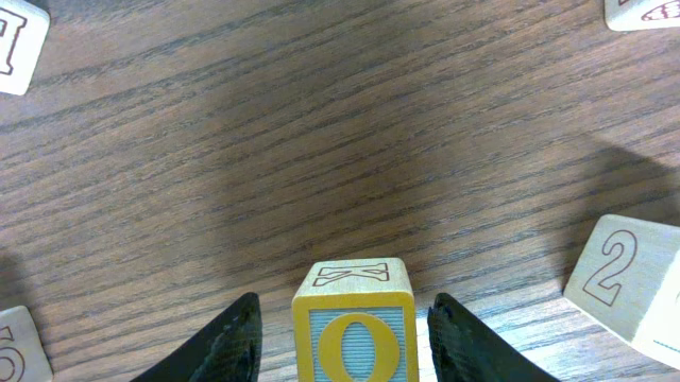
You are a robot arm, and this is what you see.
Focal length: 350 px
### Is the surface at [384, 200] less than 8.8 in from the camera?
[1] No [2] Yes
2

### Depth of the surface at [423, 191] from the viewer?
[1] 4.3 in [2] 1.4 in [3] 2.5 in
1

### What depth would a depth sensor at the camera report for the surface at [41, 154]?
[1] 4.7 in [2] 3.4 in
1

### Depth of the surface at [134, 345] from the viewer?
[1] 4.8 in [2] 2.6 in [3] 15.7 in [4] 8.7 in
1

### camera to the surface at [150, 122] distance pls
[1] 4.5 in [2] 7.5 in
1

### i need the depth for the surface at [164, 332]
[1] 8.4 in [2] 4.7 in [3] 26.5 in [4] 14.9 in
2

